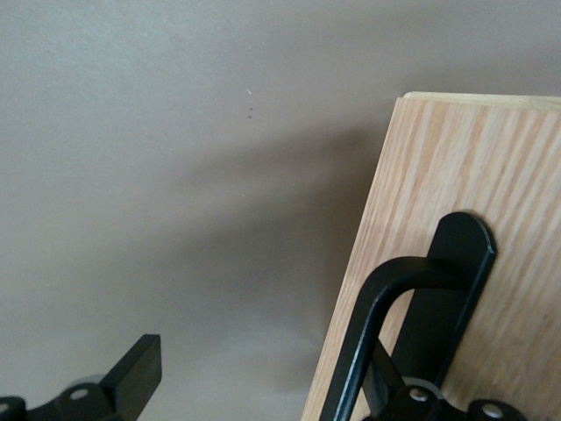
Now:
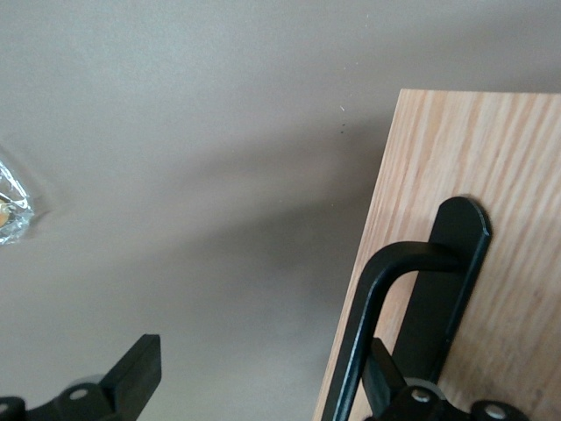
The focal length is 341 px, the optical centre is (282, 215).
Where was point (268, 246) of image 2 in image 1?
[173, 239]
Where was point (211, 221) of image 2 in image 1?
[107, 210]
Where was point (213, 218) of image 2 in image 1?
[109, 208]
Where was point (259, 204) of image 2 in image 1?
[160, 194]
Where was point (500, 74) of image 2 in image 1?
[416, 65]
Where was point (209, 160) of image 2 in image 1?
[99, 143]
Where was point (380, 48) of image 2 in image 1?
[286, 30]
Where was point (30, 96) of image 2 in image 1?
out of view
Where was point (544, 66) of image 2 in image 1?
[460, 60]
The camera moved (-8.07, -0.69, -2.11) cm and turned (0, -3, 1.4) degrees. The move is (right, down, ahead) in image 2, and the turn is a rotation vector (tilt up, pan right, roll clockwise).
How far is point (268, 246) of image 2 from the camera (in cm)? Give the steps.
Same point in image 1: (173, 239)
Lens distortion: small
Without the rotation = (173, 239) rotated by (0, 3, -1.4) degrees = (193, 241)
Parallax in x = 193 - 268 = -75 px
Pixels from centre = 193 - 282 = -89 px
Depth = (focal length * move right - pixels from centre * move ahead) / parallax = (341 * (-8.07) - (-89) * (-2.11)) / (-75) = (-2751.87 - 187.79) / (-75) = -2939.66 / (-75) = 39.2 cm
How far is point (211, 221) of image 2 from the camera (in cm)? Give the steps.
Same point in image 1: (107, 210)
Lens distortion: small
Without the rotation = (107, 210) rotated by (0, 3, -1.4) degrees = (129, 214)
Parallax in x = 129 - 211 = -82 px
Pixels from centre = 129 - 282 = -153 px
Depth = (focal length * move right - pixels from centre * move ahead) / parallax = (341 * (-8.07) - (-153) * (-2.11)) / (-82) = (-2751.87 - 322.83) / (-82) = -3074.7 / (-82) = 37.5 cm
